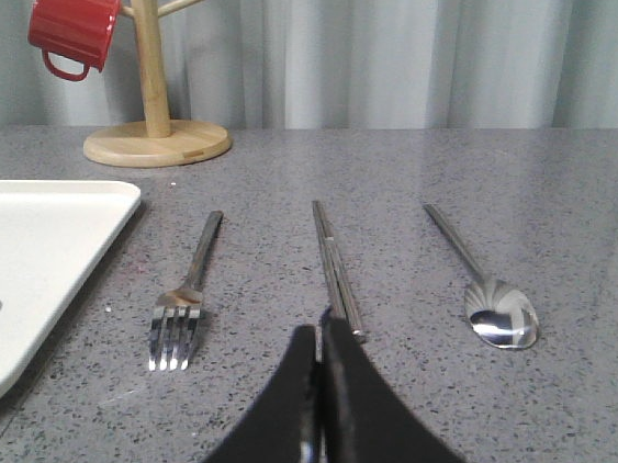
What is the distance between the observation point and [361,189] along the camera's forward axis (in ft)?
1.558

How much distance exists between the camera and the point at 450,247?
1.224 feet

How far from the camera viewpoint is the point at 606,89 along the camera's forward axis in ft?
2.128

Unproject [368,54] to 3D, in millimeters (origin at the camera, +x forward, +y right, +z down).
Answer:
(629, 70, -208)

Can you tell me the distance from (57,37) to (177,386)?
380mm

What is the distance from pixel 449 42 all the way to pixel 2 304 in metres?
0.530

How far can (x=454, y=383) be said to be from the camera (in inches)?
9.80

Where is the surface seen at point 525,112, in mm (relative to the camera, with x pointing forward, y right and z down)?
(656, 263, -145)

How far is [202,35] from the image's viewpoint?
2.014 feet

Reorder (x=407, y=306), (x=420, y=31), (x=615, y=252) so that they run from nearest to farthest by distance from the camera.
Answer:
(x=407, y=306) < (x=615, y=252) < (x=420, y=31)

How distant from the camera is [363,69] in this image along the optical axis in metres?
0.638

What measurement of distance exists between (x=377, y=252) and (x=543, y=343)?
0.122 metres

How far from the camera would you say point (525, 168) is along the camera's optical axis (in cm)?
52.9

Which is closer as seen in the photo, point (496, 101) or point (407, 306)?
point (407, 306)

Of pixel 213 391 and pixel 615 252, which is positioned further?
pixel 615 252

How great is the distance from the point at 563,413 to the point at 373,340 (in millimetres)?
90

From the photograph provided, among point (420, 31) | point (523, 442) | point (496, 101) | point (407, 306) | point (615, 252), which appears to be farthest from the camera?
point (496, 101)

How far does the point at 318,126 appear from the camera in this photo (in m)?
0.659

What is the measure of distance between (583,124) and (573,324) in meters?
0.464

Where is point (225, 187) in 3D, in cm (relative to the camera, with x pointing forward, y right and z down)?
(47.5, -7.3, -3.9)

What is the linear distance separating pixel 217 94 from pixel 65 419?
1.578ft

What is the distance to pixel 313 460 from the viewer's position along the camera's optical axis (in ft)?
0.223

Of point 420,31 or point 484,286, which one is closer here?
point 484,286
